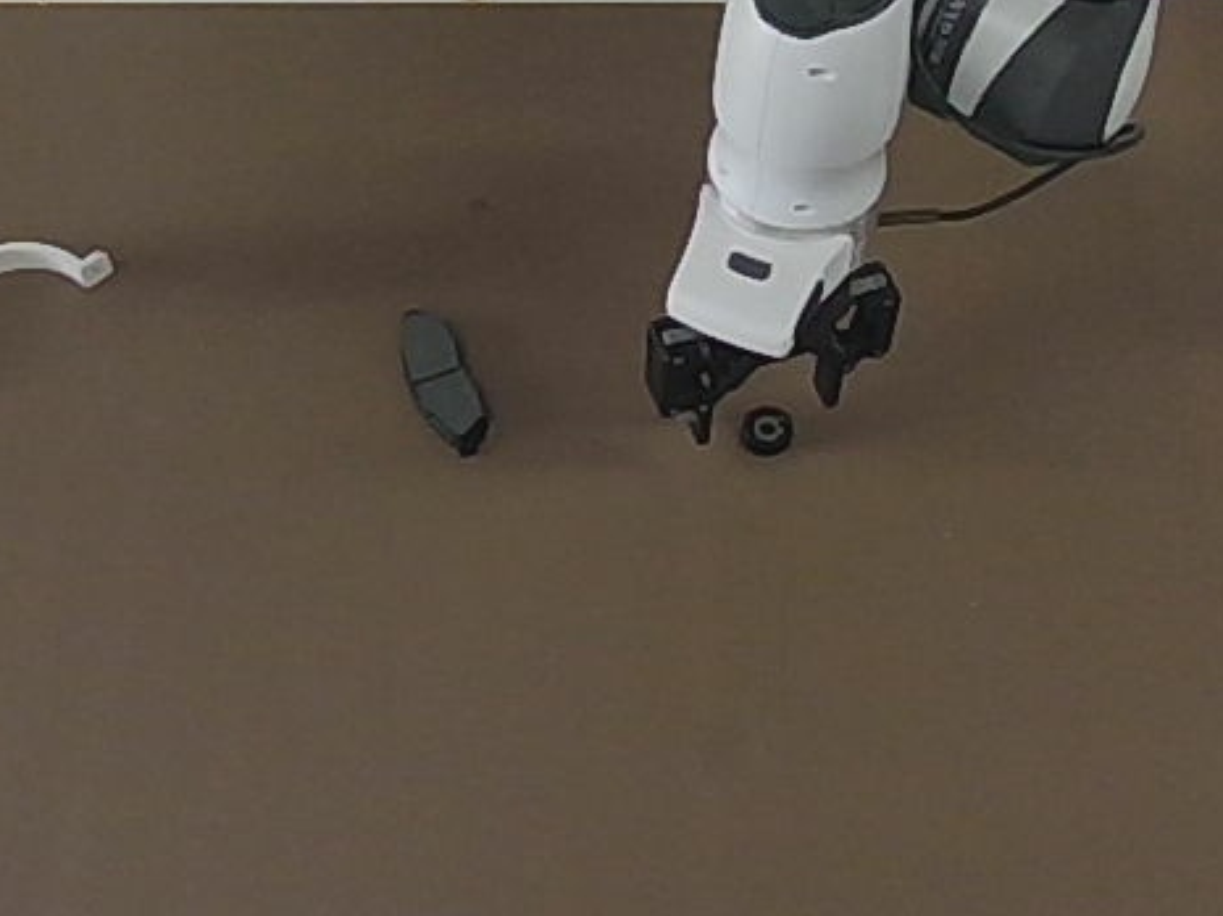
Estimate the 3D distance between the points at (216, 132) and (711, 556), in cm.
48.8
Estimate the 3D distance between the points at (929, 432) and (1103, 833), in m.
0.262
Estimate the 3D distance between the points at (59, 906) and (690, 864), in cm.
33.0
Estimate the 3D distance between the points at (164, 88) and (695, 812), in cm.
65.8
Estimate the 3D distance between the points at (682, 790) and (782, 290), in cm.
29.9
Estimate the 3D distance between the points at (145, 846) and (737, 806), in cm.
31.7
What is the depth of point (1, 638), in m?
0.926
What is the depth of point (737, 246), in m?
0.779
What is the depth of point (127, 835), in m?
0.863
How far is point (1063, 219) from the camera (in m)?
1.130
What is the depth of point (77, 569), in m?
0.954
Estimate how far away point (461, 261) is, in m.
1.096
